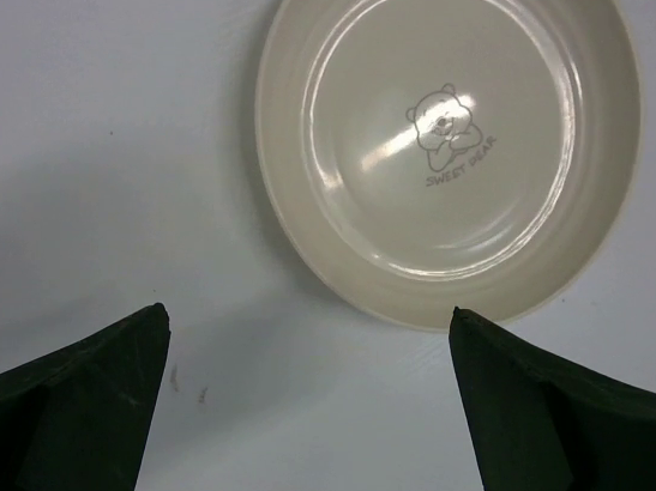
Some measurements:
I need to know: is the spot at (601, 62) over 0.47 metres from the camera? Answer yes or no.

No.

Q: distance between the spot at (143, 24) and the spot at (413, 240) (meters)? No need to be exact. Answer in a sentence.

It comes to 0.16 metres.

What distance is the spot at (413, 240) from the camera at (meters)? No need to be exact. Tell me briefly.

0.24 metres.

